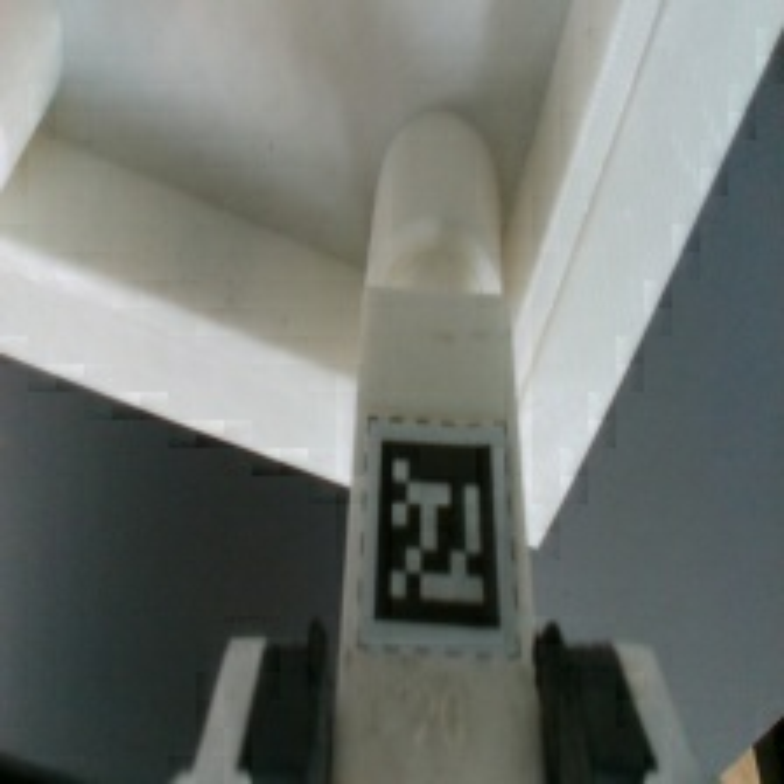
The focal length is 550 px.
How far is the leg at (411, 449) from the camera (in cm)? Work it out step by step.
True size ≈ 2.4 cm
Opposite edges: (355, 449), (516, 449)
Apparent size = 516 - 355 = 161 px
Distance = focal length · true size / apparent size = 550 · 2.4 / 161 = 8.2 cm
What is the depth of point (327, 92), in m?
0.138
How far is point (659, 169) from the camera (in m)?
0.110
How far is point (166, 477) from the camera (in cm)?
21.6
